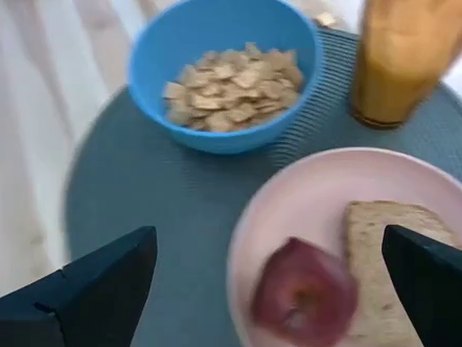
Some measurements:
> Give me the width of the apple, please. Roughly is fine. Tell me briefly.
Around 2 in, I'd say.
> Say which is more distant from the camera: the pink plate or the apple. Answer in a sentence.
The pink plate sits farther back.
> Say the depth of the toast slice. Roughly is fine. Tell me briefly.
Looks like 9 in.
